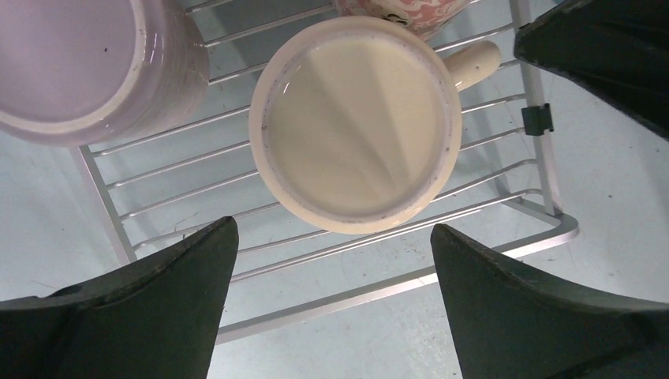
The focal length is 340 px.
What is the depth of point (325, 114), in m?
0.16
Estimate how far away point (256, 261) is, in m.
0.31
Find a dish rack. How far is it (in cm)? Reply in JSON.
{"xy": [544, 212], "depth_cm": 24.5}
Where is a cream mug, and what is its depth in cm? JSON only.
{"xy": [356, 112], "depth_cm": 15.7}
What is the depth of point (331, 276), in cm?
31.2
